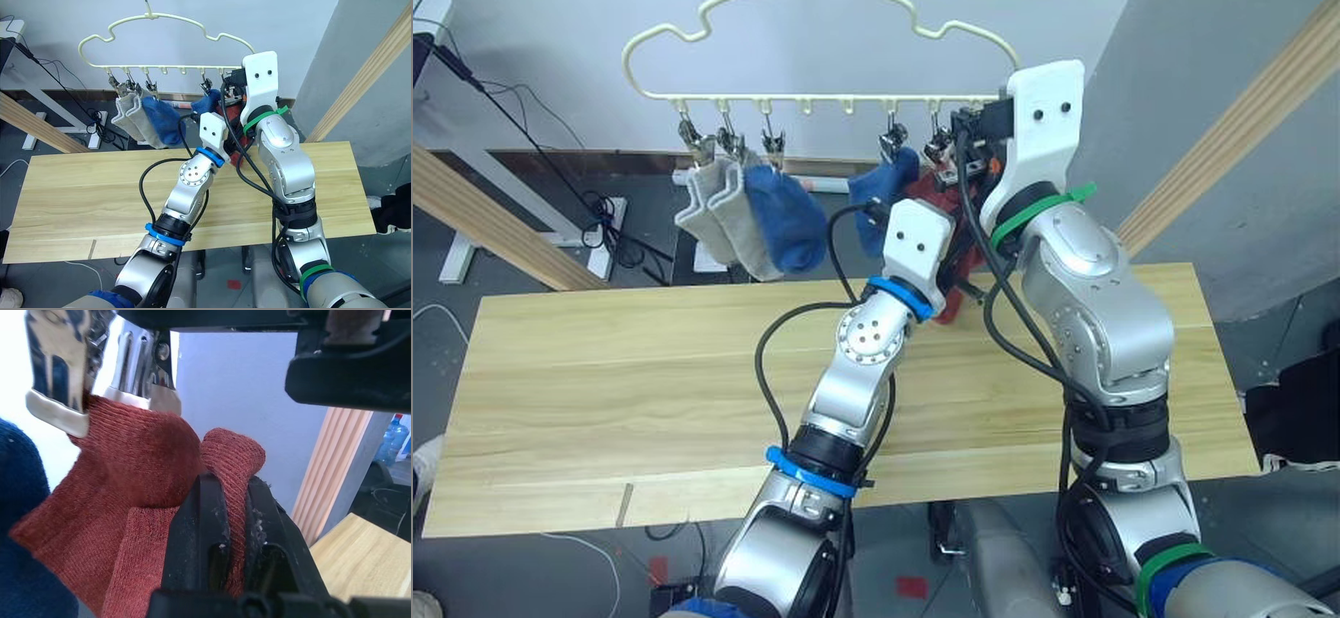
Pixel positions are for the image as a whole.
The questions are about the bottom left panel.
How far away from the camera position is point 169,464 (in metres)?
0.101

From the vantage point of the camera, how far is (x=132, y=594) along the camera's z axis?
91mm

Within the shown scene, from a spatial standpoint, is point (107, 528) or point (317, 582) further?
point (107, 528)

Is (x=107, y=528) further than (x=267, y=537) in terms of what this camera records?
Yes

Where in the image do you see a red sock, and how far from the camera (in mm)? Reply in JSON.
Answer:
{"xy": [138, 454], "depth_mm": 100}

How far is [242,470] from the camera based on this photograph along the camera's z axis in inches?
3.18

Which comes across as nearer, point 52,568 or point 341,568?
point 52,568

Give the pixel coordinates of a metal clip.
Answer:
(56, 380)

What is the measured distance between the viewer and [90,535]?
105mm

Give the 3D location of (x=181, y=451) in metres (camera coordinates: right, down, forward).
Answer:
(-0.009, -0.005, 0.100)

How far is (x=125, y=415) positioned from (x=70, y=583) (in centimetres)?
7.1

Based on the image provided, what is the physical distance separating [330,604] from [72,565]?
95 mm

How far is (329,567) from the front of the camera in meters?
0.293

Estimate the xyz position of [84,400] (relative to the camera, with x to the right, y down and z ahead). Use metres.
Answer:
(-0.043, -0.022, 0.089)

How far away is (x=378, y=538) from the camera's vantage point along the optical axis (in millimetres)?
350

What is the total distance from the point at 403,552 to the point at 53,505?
1.325 feet

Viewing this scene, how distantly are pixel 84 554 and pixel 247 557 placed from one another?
0.237ft

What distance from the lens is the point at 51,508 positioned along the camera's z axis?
0.341ft

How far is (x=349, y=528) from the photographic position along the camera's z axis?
363mm
